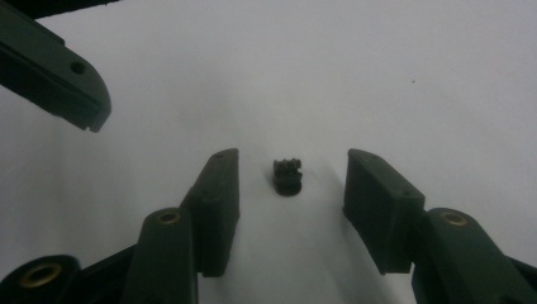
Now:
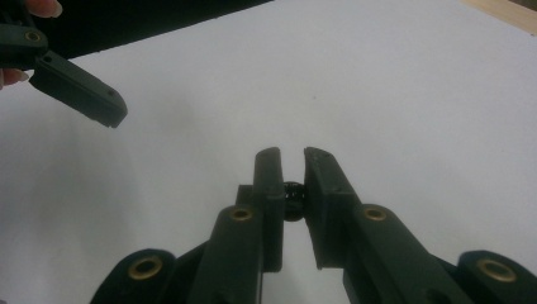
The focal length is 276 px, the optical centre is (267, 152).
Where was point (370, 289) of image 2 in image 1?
on the gripper
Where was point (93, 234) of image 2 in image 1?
hidden
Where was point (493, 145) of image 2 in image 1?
out of view
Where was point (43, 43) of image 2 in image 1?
moved
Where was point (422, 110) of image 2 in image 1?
out of view
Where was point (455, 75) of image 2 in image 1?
out of view
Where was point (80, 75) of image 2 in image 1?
[32, 27]
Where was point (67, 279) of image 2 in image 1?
out of view
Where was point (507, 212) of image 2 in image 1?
out of view
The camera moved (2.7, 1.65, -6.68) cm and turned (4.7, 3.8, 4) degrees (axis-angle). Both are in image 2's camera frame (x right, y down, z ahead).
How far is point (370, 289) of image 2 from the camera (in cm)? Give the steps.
Same point in image 1: it moves with the camera, so can't triangulate
Depth by eye ≈ 5.8 cm
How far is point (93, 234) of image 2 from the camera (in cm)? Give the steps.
Same point in image 1: hidden, so can't triangulate
Depth by eye ≈ 15.9 cm
